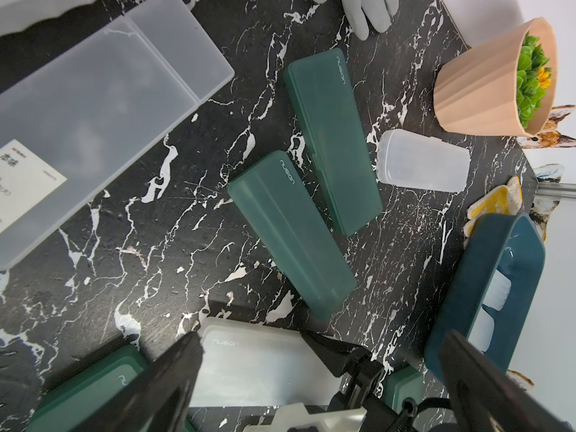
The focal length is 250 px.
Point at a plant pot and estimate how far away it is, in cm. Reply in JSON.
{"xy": [476, 82], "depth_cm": 33.4}
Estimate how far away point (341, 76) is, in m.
0.276
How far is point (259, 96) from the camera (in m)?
0.257
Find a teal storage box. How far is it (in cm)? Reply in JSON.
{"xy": [317, 79], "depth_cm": 26.2}
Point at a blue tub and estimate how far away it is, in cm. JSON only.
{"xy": [498, 248], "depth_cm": 45.1}
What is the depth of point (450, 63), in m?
0.383
